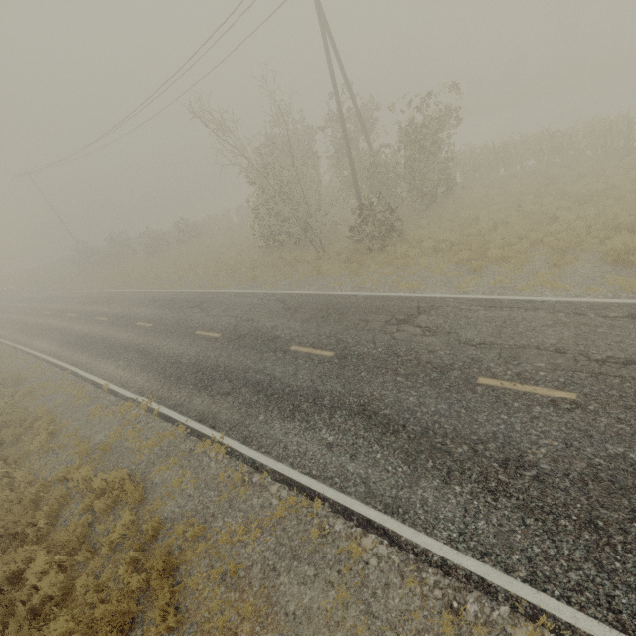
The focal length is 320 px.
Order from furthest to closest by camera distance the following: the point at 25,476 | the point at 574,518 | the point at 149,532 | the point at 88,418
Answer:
1. the point at 88,418
2. the point at 25,476
3. the point at 149,532
4. the point at 574,518

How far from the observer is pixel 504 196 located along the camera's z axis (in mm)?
16203

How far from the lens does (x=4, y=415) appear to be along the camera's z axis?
13.2 meters

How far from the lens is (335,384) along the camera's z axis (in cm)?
874

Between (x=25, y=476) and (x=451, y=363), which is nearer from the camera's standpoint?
(x=451, y=363)

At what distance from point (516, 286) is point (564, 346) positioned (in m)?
3.23

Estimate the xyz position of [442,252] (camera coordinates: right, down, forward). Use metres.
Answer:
(5.38, -2.81, 13.73)

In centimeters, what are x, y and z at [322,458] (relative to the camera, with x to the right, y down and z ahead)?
(10, 312, 706)

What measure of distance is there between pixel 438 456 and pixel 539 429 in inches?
75.0

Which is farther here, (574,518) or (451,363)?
(451,363)

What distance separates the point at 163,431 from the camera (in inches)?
388

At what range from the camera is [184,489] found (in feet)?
25.7

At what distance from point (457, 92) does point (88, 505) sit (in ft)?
72.1

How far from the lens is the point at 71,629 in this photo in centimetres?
581

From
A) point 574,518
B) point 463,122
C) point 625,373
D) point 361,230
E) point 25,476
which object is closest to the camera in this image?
point 574,518

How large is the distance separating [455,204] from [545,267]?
327 inches

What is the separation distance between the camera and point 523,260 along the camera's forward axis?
1080cm

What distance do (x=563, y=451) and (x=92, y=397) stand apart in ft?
51.4

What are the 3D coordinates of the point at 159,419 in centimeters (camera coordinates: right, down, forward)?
(-519, 333, 1041)

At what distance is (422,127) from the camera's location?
599 inches

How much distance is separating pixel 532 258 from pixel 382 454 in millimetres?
9042

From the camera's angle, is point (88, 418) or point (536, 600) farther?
point (88, 418)
